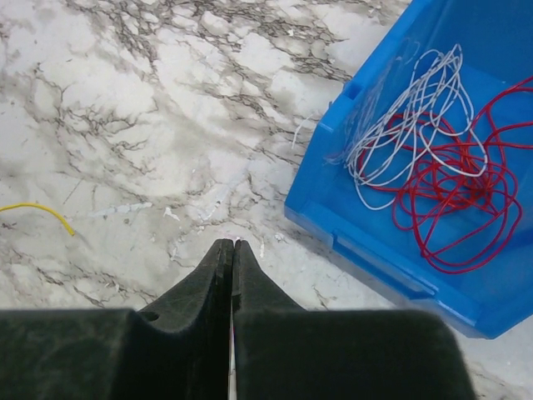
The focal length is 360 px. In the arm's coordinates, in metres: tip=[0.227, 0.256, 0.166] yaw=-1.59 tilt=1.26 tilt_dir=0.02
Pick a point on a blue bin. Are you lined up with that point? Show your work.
Blue bin: at (523, 37)
Where the gripper would land if it went straight down: (261, 296)
Offset right in the picture ~ 0.217 m
Offset up in the picture ~ 0.191 m
Picture right, in the arm's axes = (cos(yaw), sin(yaw)) = (cos(-1.59), sin(-1.59)) = (-0.019, -1.000)
Picture up, in the arm's axes = (-sin(yaw), cos(yaw)) = (1.000, -0.019)
Move = offset right * picture right + offset up * picture up = 0.217 * (-0.019, -1.000) + 0.191 * (1.000, -0.019) = (0.187, -0.221) m
Target = tip + move = (0.227, 0.256) + (0.187, -0.221) = (0.414, 0.035) m
Length of the move = sqrt(0.187**2 + (-0.221)**2) = 0.289 m
Lined up (within 0.02 m)? 0.289 >= 0.02, so no
